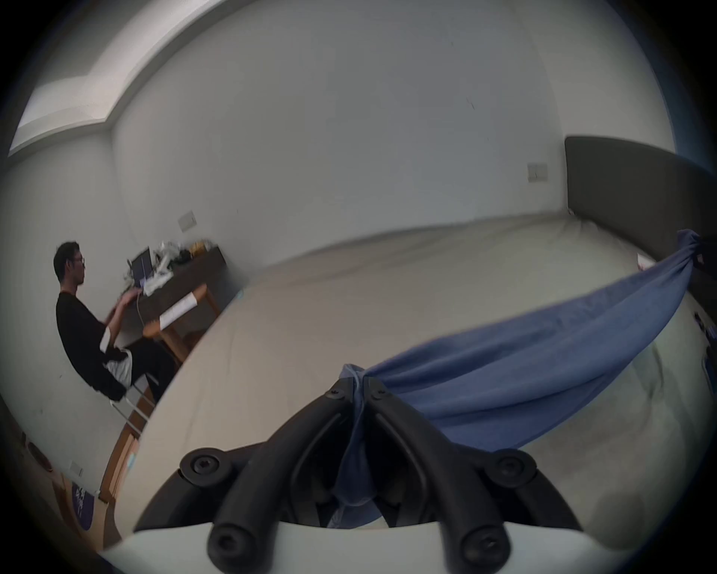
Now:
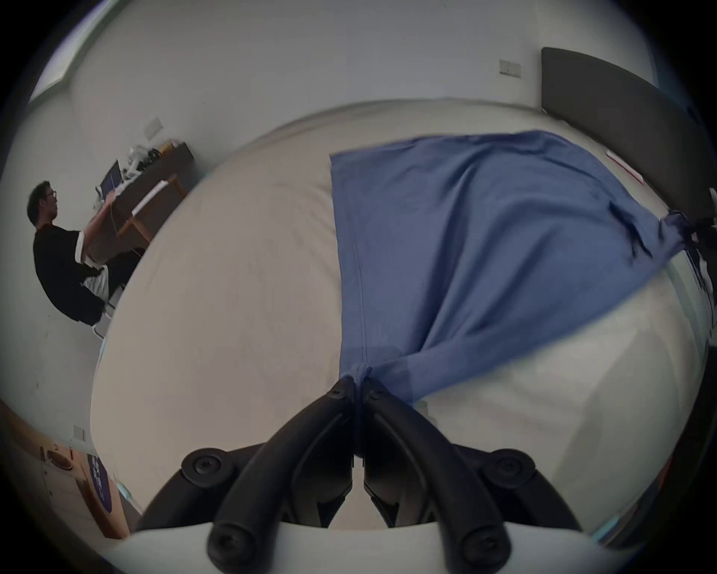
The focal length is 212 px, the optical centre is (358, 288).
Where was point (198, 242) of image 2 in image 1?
[234, 432]
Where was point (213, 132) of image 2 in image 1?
[245, 244]
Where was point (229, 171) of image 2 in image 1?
[259, 315]
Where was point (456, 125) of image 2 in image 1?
[491, 296]
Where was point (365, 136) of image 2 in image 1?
[398, 321]
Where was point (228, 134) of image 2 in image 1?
[260, 250]
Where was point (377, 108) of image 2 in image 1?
[408, 247]
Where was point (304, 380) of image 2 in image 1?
out of view
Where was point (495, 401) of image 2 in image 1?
out of view
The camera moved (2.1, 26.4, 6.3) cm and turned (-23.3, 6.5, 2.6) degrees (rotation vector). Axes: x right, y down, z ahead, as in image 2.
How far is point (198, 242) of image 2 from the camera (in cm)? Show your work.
Same point in image 1: (234, 432)
Lens distortion: too large to triangulate
Depth ≈ 34.0 cm
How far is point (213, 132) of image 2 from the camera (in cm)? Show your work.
Same point in image 1: (245, 244)
Lens distortion: too large to triangulate
Depth ≈ 82.7 cm
